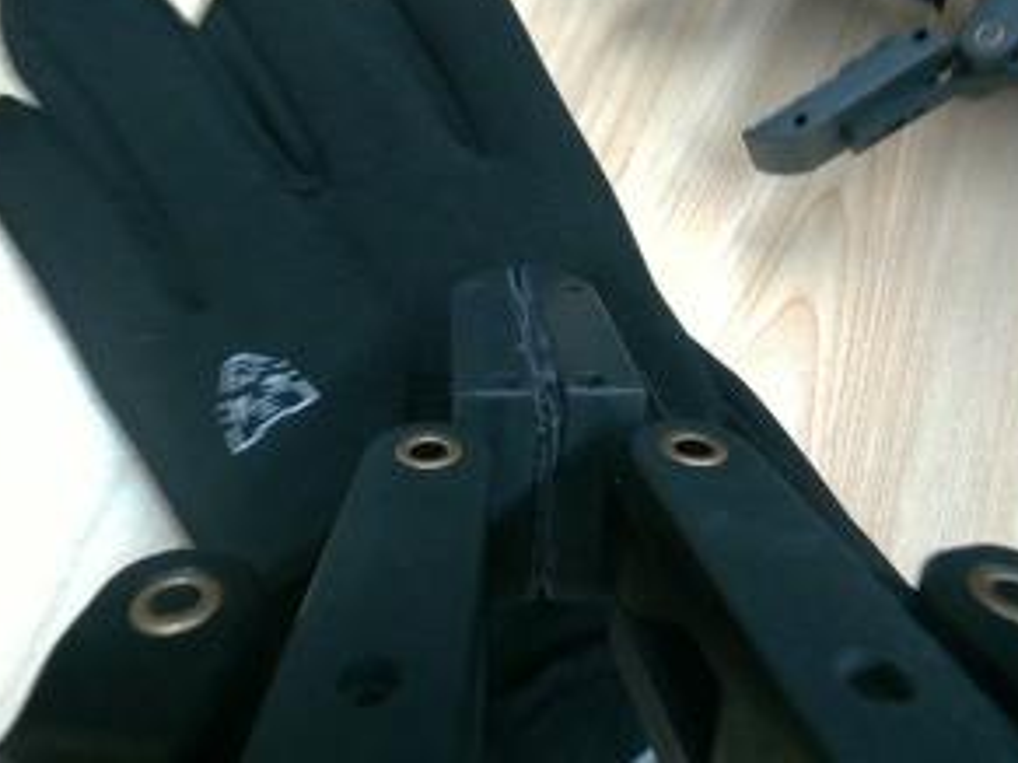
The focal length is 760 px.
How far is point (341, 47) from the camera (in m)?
0.19
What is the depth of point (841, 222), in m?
0.21
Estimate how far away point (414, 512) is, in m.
0.07
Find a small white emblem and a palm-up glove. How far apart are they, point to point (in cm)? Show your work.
Small white emblem: at (267, 390), depth ≈ 14.6 cm
Palm-up glove: at (274, 162), depth ≈ 17.6 cm
Difference in the image plane ≈ 5.1 cm
Depth difference = 17.6 − 14.6 = 3.0 cm
Total distance = √(difference in the image plane² + depth difference²) = √(5.1² + 3.0²) = 5.9 cm
